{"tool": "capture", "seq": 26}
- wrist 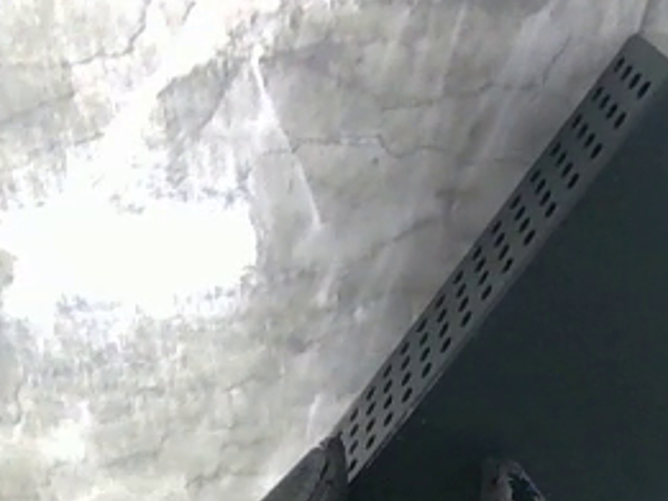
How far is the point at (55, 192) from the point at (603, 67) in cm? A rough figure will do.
8 centimeters
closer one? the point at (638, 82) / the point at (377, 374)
the point at (638, 82)
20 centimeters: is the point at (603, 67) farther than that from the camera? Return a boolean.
false
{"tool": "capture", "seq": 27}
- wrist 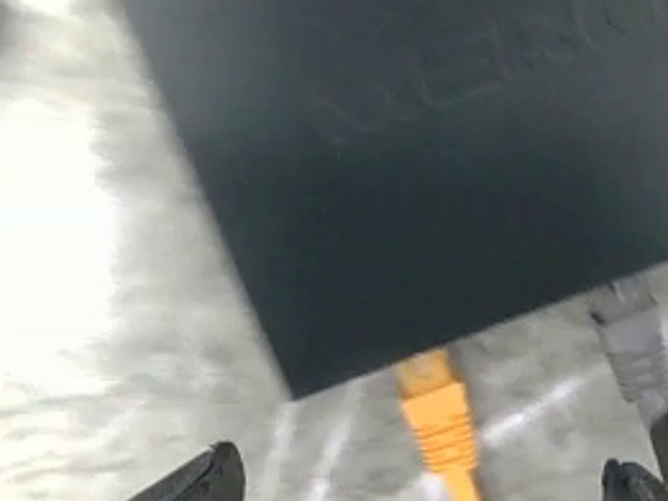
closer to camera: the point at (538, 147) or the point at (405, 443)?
the point at (538, 147)
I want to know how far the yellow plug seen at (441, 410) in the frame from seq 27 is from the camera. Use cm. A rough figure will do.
20 centimeters
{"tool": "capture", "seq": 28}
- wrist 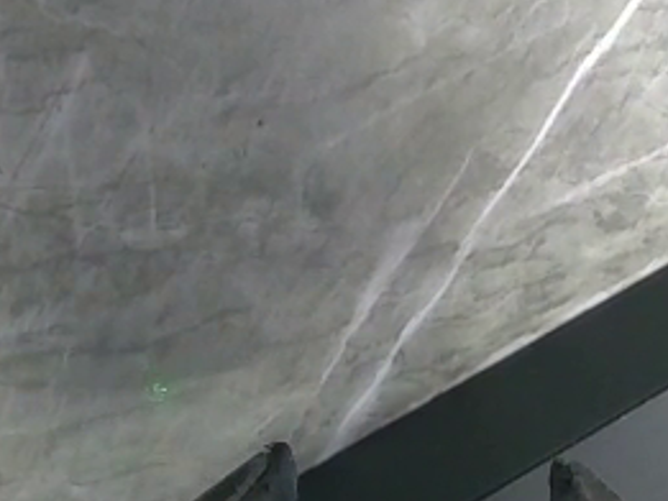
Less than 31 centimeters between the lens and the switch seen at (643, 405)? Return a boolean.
true
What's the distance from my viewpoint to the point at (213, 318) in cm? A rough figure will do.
16 centimeters
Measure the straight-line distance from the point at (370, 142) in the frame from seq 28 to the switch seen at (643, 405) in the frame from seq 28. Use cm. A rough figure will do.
7 centimeters
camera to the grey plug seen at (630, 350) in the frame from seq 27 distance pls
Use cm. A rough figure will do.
21 centimeters
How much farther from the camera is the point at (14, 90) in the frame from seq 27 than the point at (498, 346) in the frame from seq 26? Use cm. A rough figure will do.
6 centimeters
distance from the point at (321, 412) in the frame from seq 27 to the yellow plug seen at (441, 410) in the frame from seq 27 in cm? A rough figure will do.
3 centimeters
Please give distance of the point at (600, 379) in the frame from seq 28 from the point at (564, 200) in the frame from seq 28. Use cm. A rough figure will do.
4 centimeters
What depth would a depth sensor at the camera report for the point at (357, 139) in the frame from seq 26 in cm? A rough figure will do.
15 centimeters
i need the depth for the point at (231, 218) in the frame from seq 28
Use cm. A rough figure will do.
15 centimeters
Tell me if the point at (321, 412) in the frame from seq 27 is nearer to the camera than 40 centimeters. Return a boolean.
true
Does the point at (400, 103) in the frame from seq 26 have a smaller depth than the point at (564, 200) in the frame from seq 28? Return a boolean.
true
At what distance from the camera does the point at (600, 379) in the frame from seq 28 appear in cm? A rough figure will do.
18 centimeters
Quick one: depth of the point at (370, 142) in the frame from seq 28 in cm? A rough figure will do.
15 centimeters
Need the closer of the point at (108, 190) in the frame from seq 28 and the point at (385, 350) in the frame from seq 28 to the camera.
the point at (108, 190) in the frame from seq 28
